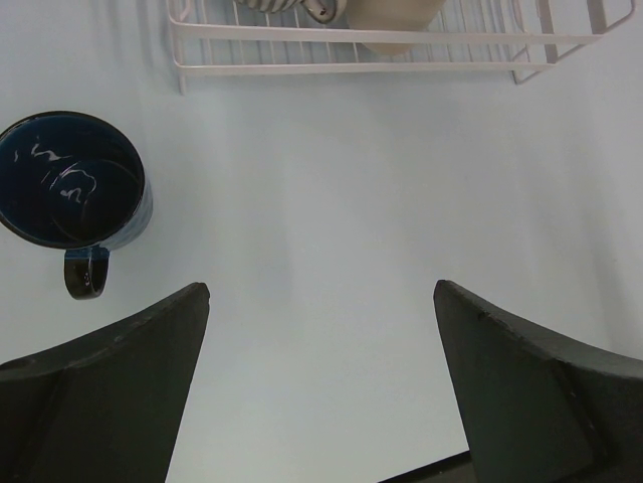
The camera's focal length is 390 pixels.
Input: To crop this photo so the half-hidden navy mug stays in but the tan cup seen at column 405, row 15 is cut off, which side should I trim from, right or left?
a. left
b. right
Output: b
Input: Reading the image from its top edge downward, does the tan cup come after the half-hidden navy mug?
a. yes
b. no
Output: b
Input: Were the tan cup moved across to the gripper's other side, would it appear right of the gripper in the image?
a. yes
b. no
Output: b
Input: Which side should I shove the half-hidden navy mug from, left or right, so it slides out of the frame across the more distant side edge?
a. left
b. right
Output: a
